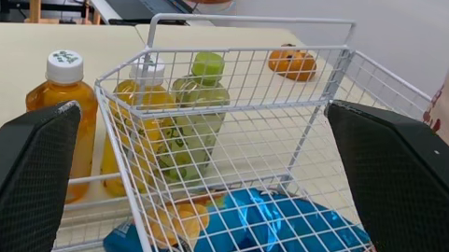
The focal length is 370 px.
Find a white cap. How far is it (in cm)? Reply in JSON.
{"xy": [65, 63], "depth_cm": 31.4}
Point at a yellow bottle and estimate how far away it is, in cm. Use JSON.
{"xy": [146, 77], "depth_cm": 31.0}
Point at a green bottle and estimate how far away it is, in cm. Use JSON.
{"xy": [200, 90], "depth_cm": 37.6}
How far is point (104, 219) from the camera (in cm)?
37.3
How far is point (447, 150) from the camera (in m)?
0.069
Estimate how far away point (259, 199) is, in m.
0.298
